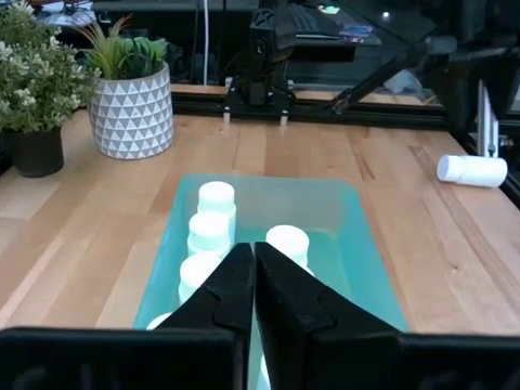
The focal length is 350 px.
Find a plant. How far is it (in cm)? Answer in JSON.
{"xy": [9, 79], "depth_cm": 39.3}
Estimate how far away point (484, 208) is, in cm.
45.4
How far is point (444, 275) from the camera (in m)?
0.36
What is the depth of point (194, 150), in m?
0.58
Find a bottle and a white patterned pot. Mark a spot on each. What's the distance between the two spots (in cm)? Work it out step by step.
Bottle: at (464, 169), depth ~ 47.9 cm
White patterned pot: at (130, 112), depth ~ 50.8 cm
Offset in the image plane ~ 47.4 cm
Depth offset = 50.8 - 47.9 = 2.9 cm
Total distance = sqrt(offset in the image plane**2 + depth offset**2) = sqrt(47.4**2 + 2.9**2) = 47.5 cm
